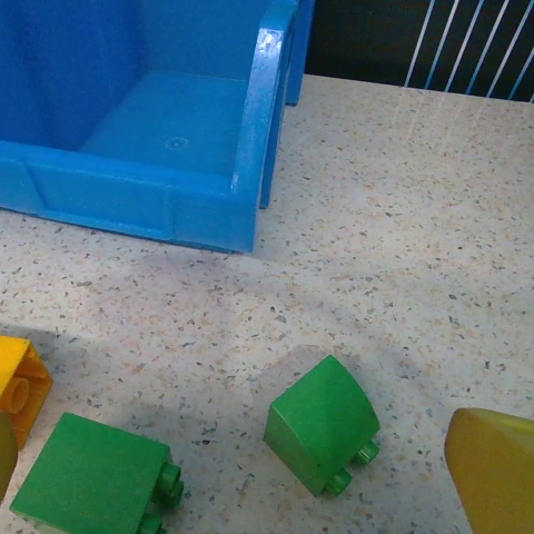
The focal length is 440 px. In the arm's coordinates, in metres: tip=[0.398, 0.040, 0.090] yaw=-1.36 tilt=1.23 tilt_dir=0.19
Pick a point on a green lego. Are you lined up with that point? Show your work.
Green lego: pixel (322, 423)
Spot straight below the gripper: (221, 531)
Offset right in the picture ≈ 0.033 m
Offset up in the picture ≈ 0.026 m
Picture right, in the arm's axes = (cos(yaw), sin(yaw)) = (cos(-1.36), sin(-1.36)) = (0.209, -0.978)
Picture up, in the arm's axes = (-sin(yaw), cos(yaw)) = (0.978, 0.209)
Move = offset right × picture right + offset up × picture up = 0.033 × (0.209, -0.978) + 0.026 × (0.978, 0.209) = (0.032, -0.027) m
Target = tip + move = (0.398, 0.040) + (0.032, -0.027) = (0.430, 0.013) m
Distance to move = √(0.032² + (-0.027)²) = 0.042 m
Lined up (within 0.02 m)? 0.042 ≥ 0.02, so no
